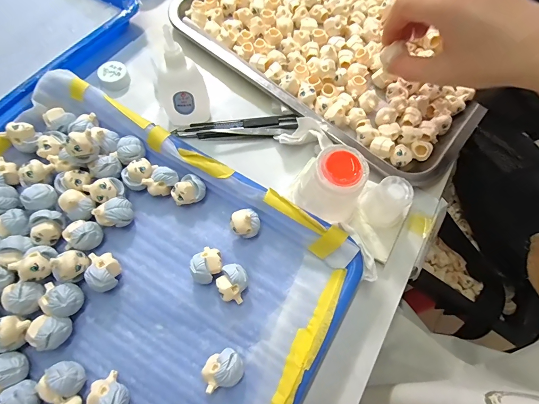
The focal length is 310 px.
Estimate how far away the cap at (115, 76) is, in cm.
32.6
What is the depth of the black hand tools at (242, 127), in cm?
30.9
